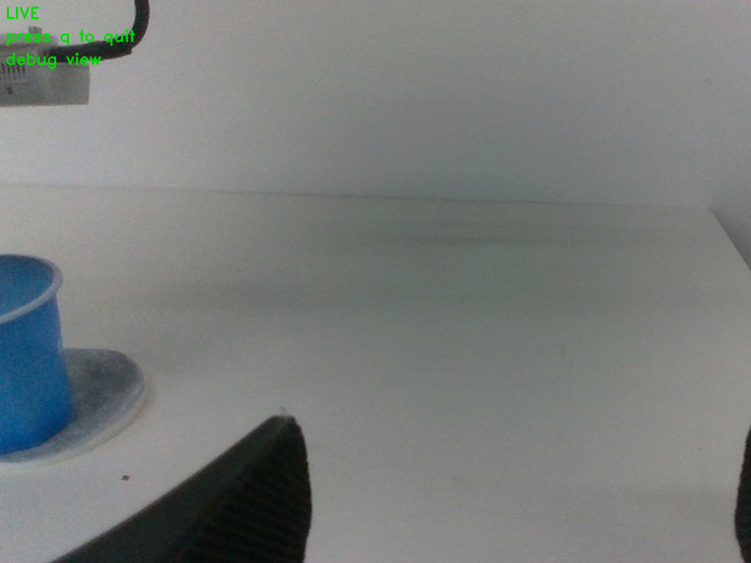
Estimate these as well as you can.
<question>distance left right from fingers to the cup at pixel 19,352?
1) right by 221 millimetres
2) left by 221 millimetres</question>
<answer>2) left by 221 millimetres</answer>
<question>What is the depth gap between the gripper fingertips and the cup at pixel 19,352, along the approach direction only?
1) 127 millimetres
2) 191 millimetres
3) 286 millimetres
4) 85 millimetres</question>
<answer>2) 191 millimetres</answer>
